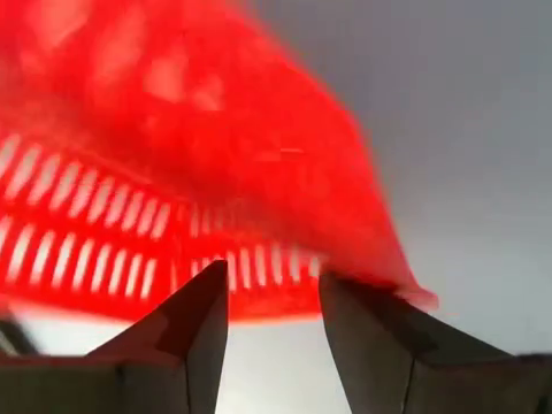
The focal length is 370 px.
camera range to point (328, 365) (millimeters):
202
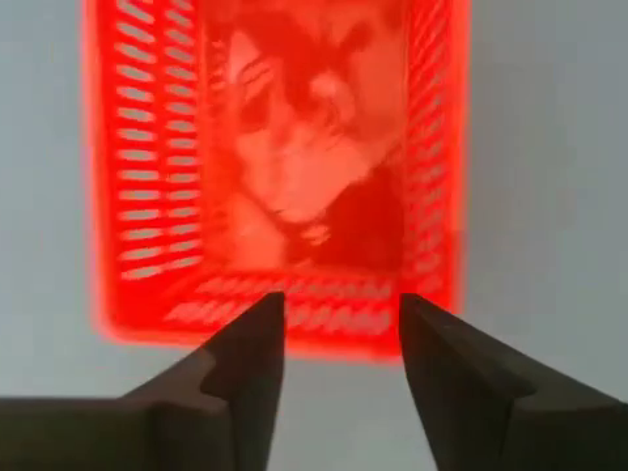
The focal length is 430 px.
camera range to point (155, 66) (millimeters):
151
